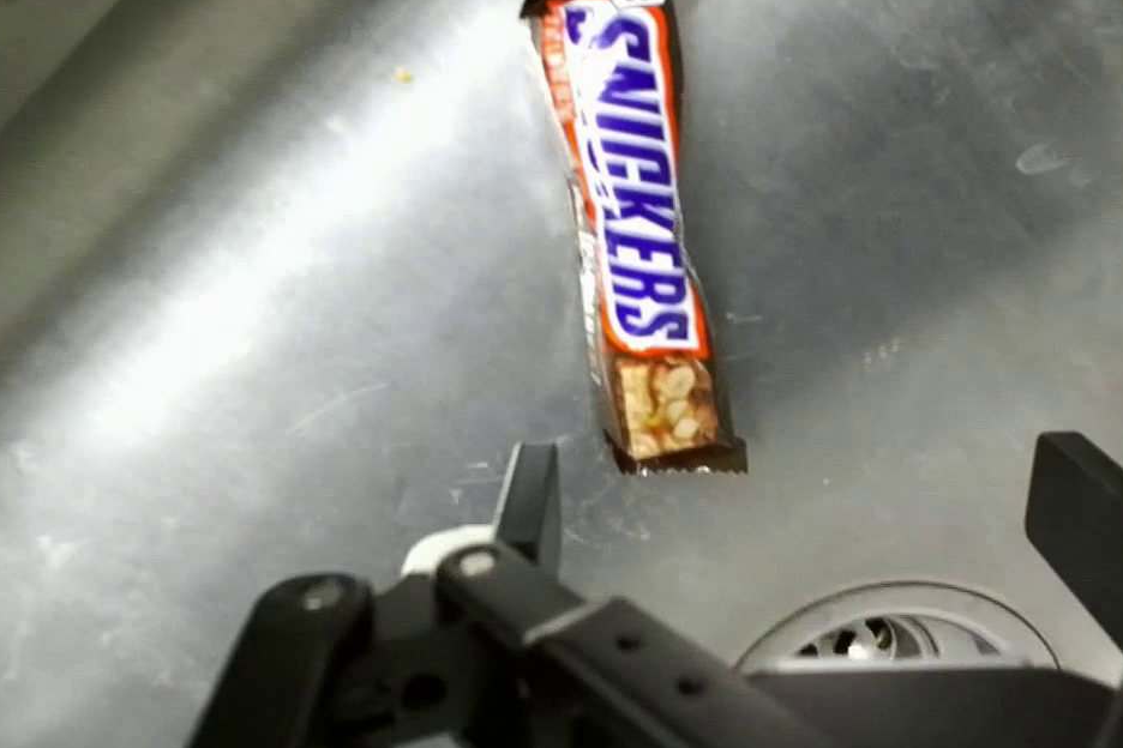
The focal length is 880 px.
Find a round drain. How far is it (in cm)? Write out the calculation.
Location: (890, 622)
Edges: (773, 627), (1027, 624)
Size in pixels = √((1027 − 773)² + (627 − 624)²) = 254 px
True size ≈ 7.6 cm
Depth = focal length × true size ÷ size in pixels = 880 × 7.6 ÷ 254 = 26.3 cm
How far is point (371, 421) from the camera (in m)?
0.229
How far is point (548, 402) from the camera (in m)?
0.231
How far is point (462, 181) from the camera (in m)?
0.211
